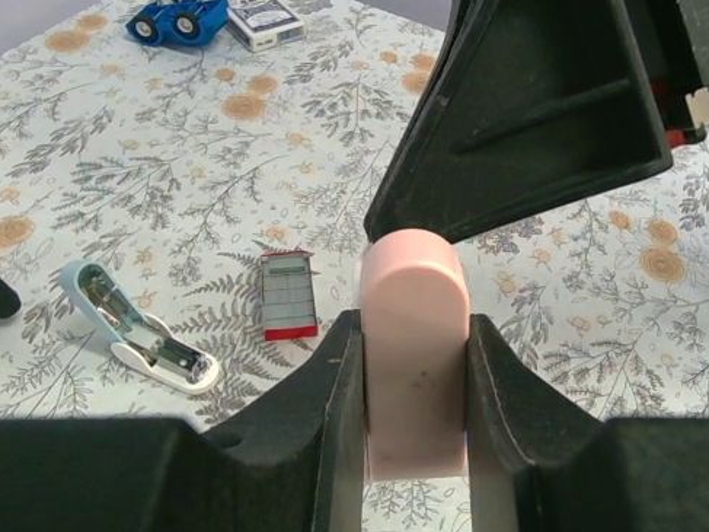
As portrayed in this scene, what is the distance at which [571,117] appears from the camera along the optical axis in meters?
0.158

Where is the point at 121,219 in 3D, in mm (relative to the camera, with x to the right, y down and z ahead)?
(-177, -37, 506)

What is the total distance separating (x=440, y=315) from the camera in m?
0.123

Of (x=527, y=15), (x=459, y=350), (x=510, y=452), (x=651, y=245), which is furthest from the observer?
(x=651, y=245)

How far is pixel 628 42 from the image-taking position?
142mm

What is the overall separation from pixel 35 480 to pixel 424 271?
0.091 m

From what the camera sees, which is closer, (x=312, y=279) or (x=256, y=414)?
(x=256, y=414)

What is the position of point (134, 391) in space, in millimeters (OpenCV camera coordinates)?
(-136, 78, 414)

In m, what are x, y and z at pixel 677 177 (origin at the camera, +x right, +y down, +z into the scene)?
(0.317, -0.087, 0.576)

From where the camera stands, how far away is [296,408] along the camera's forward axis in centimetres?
8.9

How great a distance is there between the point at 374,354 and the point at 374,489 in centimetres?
27.7

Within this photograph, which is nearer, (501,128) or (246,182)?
(501,128)

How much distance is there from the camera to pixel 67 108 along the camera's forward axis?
58.7cm

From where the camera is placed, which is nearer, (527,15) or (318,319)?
(527,15)

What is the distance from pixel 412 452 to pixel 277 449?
2.88 inches

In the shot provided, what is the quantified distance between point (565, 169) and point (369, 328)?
7.6 cm

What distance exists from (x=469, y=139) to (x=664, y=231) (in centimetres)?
44.0

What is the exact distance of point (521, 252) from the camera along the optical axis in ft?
1.652

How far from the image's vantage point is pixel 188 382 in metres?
0.412

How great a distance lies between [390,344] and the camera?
127mm

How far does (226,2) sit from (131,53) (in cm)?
10.7

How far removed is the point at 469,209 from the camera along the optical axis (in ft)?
0.547

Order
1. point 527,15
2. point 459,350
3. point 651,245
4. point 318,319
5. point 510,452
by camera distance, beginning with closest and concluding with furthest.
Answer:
point 510,452 < point 459,350 < point 527,15 < point 318,319 < point 651,245
